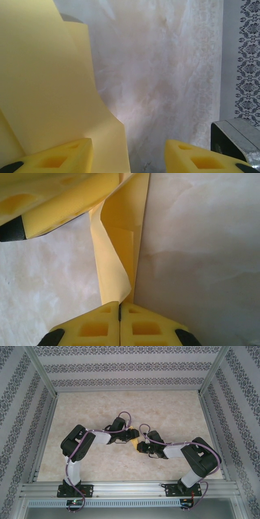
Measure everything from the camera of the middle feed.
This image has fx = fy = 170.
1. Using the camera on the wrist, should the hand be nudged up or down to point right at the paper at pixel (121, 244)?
Move up in the image.
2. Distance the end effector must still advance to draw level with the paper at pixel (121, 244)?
12 mm or so.
